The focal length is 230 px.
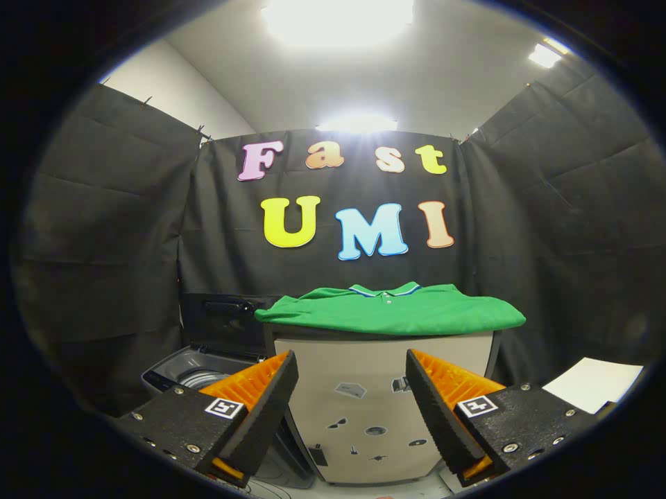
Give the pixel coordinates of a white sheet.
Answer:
(592,383)

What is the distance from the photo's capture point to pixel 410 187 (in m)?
1.18

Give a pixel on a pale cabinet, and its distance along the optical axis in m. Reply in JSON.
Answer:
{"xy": [378, 388], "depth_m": 0.298}

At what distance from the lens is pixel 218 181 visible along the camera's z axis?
119.0 cm

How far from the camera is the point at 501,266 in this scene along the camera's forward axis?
34.80 inches

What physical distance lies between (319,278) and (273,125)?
2.52m

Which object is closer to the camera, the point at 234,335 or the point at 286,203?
the point at 234,335

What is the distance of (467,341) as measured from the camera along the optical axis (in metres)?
0.28

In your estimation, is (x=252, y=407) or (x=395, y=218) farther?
(x=395, y=218)

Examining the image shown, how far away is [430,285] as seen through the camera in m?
1.05

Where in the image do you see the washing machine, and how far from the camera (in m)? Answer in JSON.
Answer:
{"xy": [191, 370], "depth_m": 0.537}

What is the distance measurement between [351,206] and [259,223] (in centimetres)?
50.6

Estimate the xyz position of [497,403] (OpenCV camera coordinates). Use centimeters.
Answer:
(6.4, 7.1, 5.1)

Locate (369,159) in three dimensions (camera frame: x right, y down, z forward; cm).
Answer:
(20.5, -62.0, 125.4)

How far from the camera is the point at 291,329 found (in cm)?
31.9

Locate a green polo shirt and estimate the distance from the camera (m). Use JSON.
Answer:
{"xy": [392, 312], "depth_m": 0.336}

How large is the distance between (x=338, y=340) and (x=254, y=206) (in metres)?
1.08

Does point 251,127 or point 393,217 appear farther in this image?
point 251,127

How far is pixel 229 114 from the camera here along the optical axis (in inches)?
73.44

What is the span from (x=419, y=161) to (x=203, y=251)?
1365 millimetres

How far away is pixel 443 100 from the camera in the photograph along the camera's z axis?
1.73m
